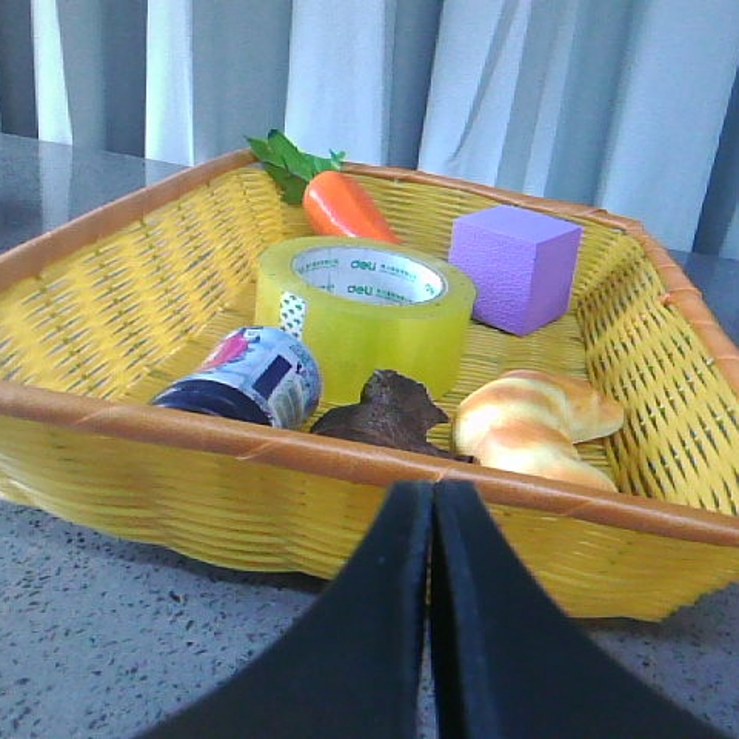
Operator: The gripper should back off from the cube at 516,253; which way should it move sideways?
Robot: Left.
Operator: Do the jaws appear to the right of the yellow basket at 63,331? Write 1 for yes and 0 for no.
Robot: 1
Operator: In this wrist camera shot, should the carrot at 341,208 be moved to the right or to the left to line up with the gripper?
Robot: Right.
Operator: Gripper needs to line up with the tape. Right or left?
Robot: Left.
Operator: For the carrot to reach the yellow basket at 63,331, which depth direction relative to the camera is needed: farther or closer?
Robot: Closer.
Operator: With respect to the cube at 516,253, where is the yellow basket at 63,331 in depth from the camera: farther or closer?
Robot: Closer.
